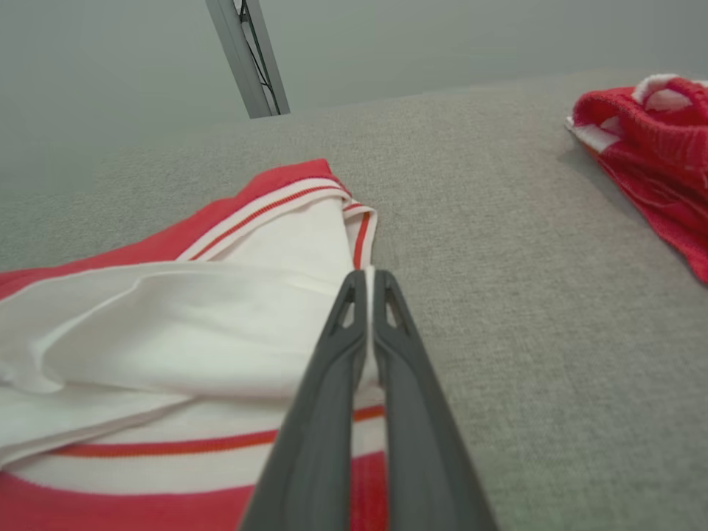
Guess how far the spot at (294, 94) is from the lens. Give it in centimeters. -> 60.2 centimeters
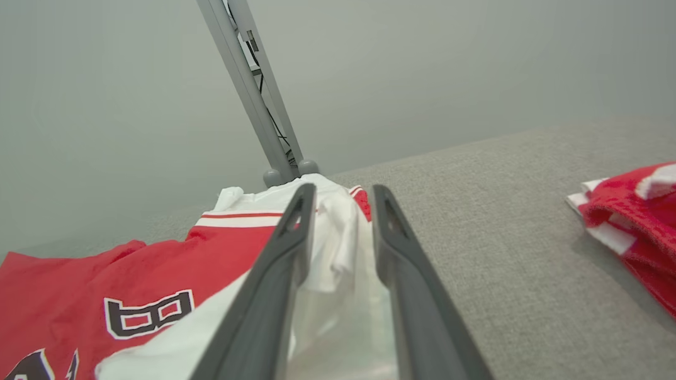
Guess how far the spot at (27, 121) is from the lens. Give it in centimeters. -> 57.8 centimeters
